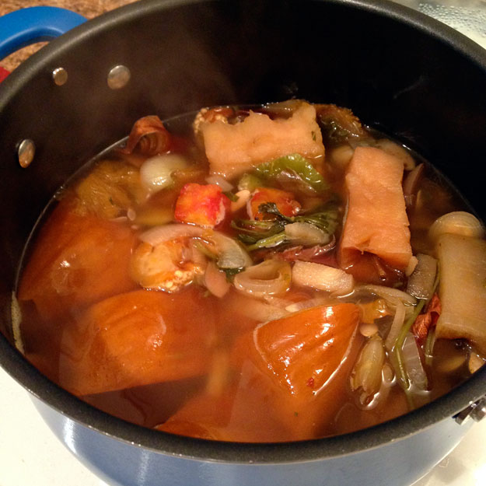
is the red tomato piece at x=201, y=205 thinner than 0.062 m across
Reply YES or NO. YES
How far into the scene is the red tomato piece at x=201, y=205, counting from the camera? around 0.416 m
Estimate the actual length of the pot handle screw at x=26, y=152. around 0.014 m
